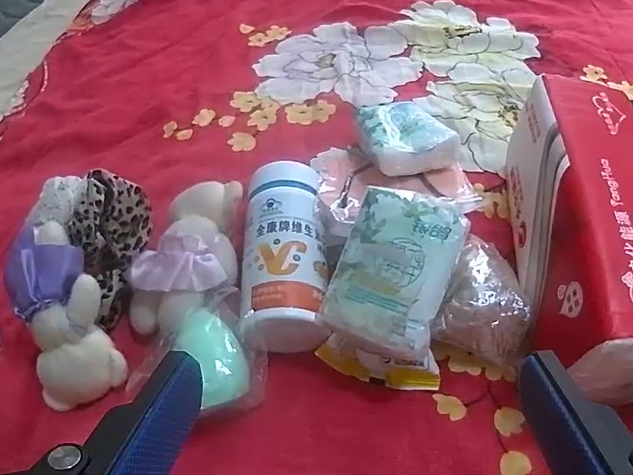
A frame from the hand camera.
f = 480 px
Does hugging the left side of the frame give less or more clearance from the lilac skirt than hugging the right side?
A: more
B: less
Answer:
B
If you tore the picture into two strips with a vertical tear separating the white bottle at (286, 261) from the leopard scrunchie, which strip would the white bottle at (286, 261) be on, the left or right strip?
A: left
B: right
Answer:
B
